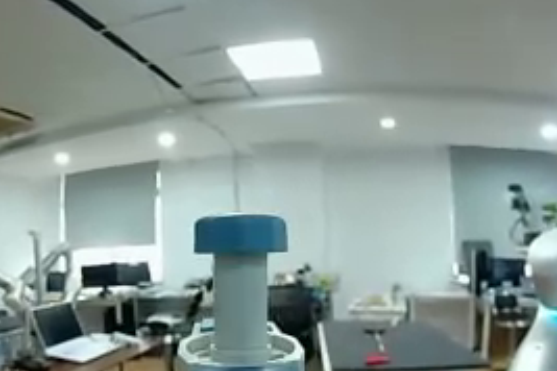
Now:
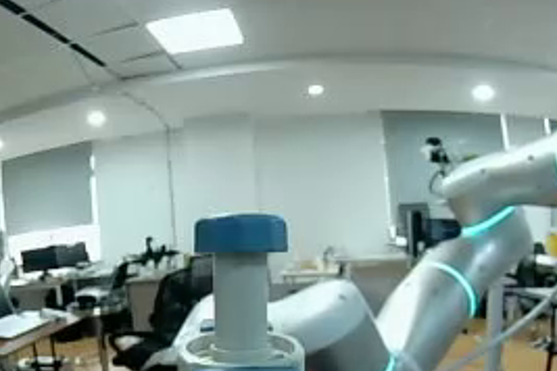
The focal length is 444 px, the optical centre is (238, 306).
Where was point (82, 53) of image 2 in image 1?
[159, 73]
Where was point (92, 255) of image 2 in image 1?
[154, 275]
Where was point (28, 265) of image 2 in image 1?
[87, 280]
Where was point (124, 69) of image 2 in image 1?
[199, 93]
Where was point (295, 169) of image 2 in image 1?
[362, 202]
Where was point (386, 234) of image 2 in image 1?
[450, 271]
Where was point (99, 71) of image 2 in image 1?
[174, 93]
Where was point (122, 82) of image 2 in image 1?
[196, 105]
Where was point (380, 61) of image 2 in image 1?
[454, 98]
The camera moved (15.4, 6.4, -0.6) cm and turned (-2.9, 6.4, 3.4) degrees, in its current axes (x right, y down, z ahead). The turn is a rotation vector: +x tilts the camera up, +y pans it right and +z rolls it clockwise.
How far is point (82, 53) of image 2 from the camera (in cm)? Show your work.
In image 1: (159, 73)
Lens distortion: too large to triangulate
Depth ≈ 283.0 cm
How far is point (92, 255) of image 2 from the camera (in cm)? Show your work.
In image 1: (154, 275)
Lens distortion: too large to triangulate
Depth ≈ 561.5 cm
